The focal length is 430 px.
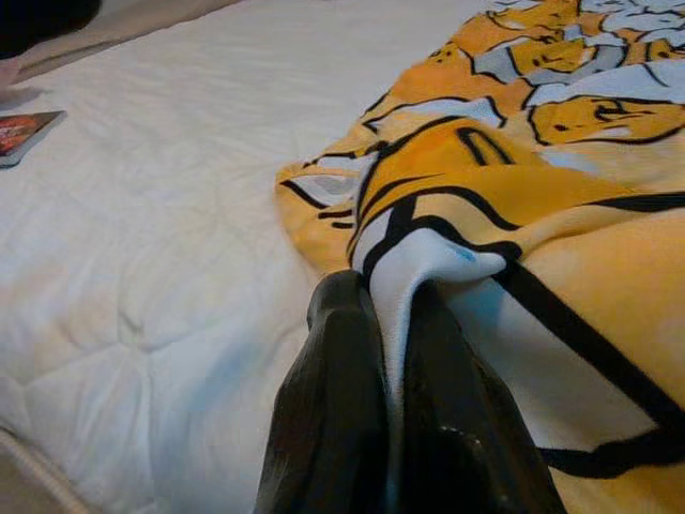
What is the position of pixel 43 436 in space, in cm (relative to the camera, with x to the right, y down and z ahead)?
(-20.1, 12.1, 29.3)

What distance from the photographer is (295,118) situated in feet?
1.747

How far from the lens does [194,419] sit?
0.254m

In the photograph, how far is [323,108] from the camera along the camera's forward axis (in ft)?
1.779

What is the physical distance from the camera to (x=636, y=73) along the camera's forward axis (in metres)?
0.428

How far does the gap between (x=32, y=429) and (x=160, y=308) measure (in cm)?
11.6

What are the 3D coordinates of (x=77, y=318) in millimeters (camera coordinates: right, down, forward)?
(-200, 47, 327)

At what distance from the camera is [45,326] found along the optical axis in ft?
1.091

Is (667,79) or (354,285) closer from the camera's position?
(354,285)

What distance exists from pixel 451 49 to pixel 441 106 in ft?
0.466

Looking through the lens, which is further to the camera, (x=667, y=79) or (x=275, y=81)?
(x=275, y=81)

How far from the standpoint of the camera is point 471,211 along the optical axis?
0.325ft

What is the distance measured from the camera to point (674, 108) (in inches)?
14.03

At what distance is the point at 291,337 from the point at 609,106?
1.130ft

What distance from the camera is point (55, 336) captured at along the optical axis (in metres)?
0.324

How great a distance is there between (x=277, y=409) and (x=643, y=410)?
65 mm

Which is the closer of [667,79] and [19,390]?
[19,390]

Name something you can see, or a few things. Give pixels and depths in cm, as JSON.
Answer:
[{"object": "book", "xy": [26, 135], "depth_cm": 61.1}]
